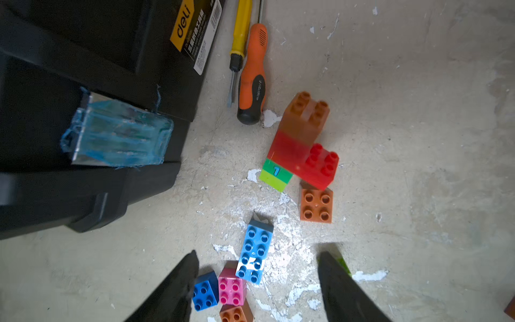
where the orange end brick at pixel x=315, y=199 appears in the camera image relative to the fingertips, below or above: Above
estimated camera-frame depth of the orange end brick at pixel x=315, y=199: 18.8 cm
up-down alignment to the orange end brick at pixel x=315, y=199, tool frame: Down by 3.0 cm
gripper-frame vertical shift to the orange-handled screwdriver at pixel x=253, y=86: Up by 6.6 cm
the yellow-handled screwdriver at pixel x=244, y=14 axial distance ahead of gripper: 20.9 cm
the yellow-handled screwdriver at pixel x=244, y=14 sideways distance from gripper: Left by 1.7 cm
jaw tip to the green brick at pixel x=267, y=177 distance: 11.6 cm
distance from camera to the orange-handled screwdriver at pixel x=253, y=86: 20.3 cm
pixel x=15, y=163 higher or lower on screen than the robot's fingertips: Higher
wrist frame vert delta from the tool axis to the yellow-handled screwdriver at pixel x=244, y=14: Up by 13.8 cm
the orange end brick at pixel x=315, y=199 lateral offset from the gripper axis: Right by 6.0 cm
